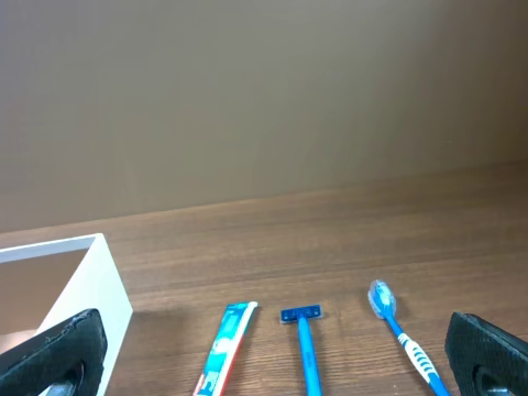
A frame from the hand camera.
Estimate how far the blue toothbrush located at (382, 300) sits to the left or right of the gripper tips. Roughly is fine. Spell it out.
Answer: Ninety-two millimetres right.
If we only count the gripper's forward direction, how far is the blue razor located at (294, 315) from the fingertips? Roughly is fine. Spell it out.
Answer: Two hundred millimetres.
how far ahead along the gripper direction is the blue toothbrush located at (382, 300)
Roughly is fine. Spell it out.
Answer: One hundred ninety-eight millimetres.
From the tips of the fingers, how far forward along the approach axis is the toothpaste tube? Roughly is fine. Spell it out.
Answer: Two hundred four millimetres.
Checking alignment with the toothpaste tube: does the arm go left or right?
Answer: Left.
Quick one: lateral offset from the jaws to the blue razor located at (294, 315)? Roughly is fine. Spell it out.
Answer: Eight millimetres right.
